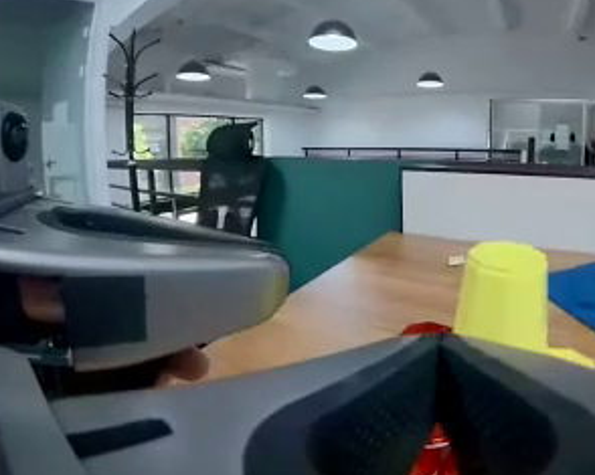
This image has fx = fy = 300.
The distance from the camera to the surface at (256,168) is 4 feet.
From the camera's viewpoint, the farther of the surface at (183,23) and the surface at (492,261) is the surface at (183,23).
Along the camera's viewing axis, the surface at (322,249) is 4 feet out.
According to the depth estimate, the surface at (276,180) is 4 feet from the camera.
